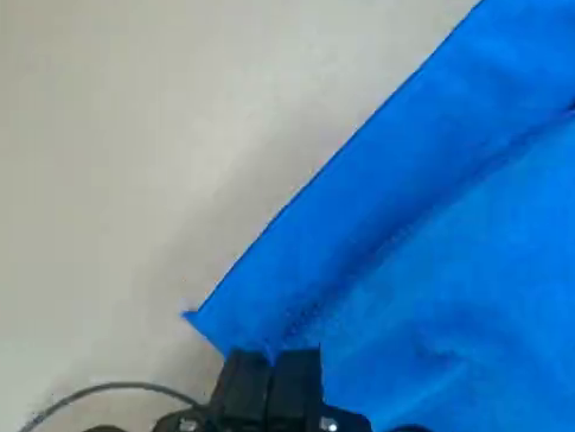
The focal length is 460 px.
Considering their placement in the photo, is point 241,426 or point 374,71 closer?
point 241,426

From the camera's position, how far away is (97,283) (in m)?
0.228

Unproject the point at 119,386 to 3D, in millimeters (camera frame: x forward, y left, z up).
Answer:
(234, 86, -87)

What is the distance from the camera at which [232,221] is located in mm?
220

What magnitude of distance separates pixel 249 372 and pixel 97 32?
0.172 metres

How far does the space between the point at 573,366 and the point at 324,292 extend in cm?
12.0

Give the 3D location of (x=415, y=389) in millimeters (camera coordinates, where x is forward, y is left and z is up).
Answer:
(201, -58, -78)

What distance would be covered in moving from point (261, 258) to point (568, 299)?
0.142m

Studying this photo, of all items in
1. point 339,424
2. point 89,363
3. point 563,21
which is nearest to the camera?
point 339,424

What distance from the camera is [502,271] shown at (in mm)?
201

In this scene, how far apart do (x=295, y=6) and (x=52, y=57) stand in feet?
0.378

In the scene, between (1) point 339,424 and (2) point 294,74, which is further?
(2) point 294,74

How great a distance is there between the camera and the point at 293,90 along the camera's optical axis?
0.692 feet

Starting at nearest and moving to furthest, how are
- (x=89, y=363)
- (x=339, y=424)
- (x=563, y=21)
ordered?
(x=339, y=424)
(x=563, y=21)
(x=89, y=363)

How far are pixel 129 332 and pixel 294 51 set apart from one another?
15.7 centimetres

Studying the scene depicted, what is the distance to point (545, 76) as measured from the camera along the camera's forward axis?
0.198m

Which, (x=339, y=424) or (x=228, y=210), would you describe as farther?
(x=228, y=210)

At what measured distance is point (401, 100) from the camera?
0.206 meters

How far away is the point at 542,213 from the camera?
200 mm

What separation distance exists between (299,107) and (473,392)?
0.500 feet

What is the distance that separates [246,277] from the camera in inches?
8.63

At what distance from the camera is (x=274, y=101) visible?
212mm

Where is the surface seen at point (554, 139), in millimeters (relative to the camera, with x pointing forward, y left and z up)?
(195, -116, 33)
